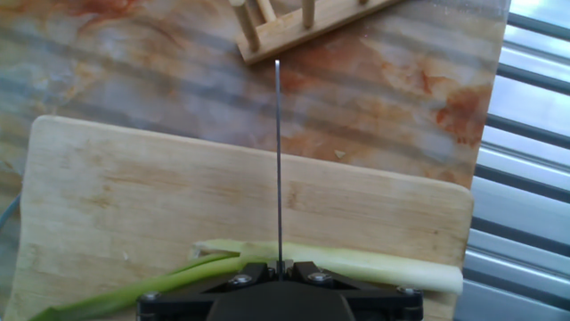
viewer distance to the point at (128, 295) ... 0.296 m
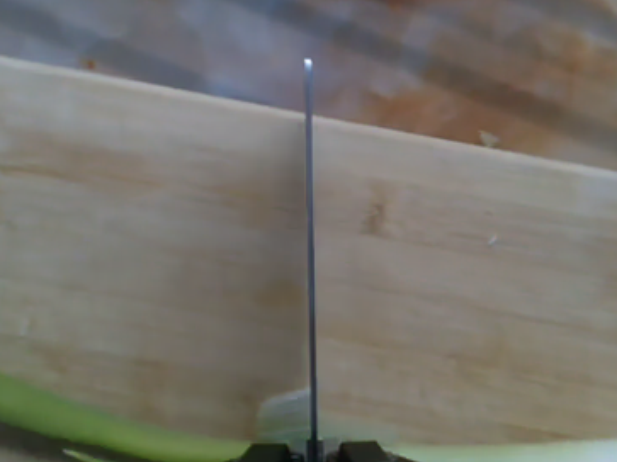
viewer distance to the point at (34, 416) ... 0.279 m
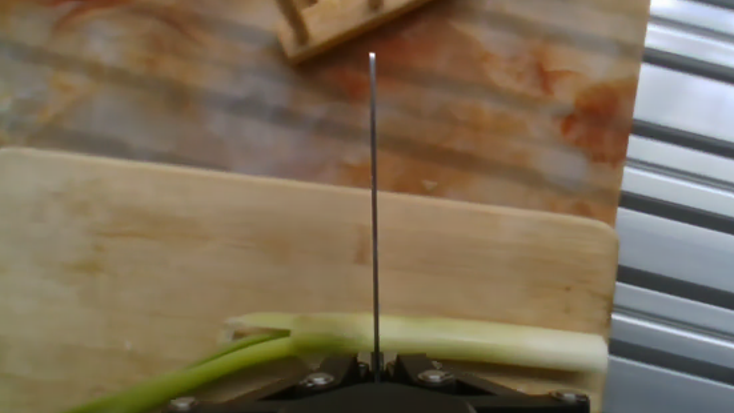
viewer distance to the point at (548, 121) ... 0.329 m
